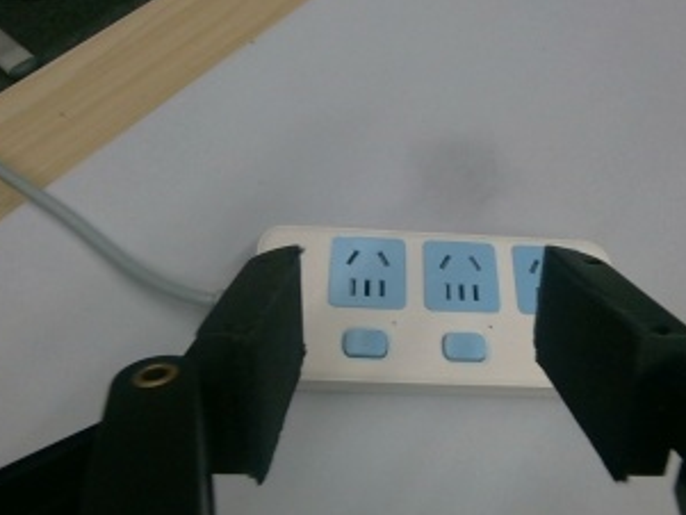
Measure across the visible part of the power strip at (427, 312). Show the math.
Real size: about 7.1 cm
Endpoints: (424, 389), (432, 232)
Apparent size = sqrt((432 - 424)^2 + (389 - 232)^2) = 157 px
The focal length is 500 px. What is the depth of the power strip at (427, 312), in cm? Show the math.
Distance from the camera = focal length * real size / apparent size = 500 * 7.1 / 157 = 22.6 cm
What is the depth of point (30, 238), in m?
0.246
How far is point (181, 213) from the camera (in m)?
0.260
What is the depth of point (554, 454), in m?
0.225
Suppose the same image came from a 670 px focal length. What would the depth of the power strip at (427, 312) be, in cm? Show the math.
Distance from the camera = focal length * real size / apparent size = 670 * 7.1 / 157 = 30.3 cm
